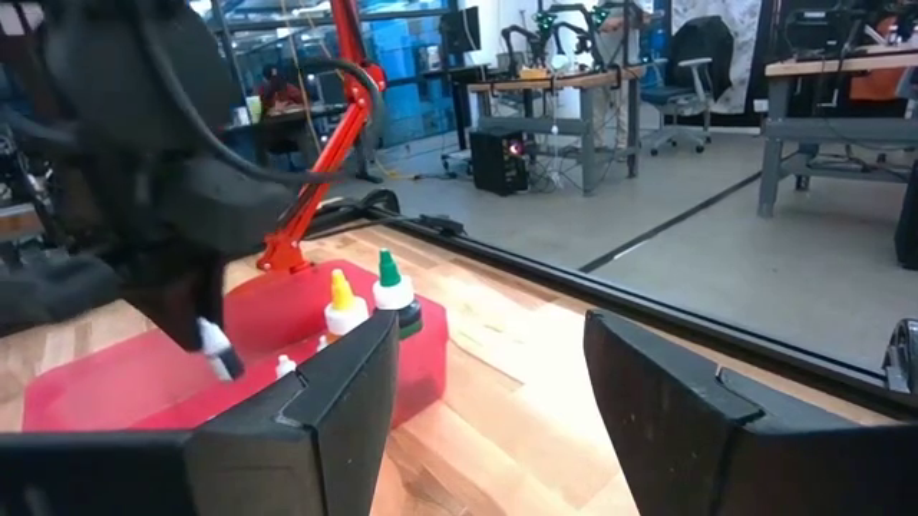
Straight-line distance, gripper fingertips to the bottle @ (x=393, y=288)? A rough figure will do. Answer: 217 mm.
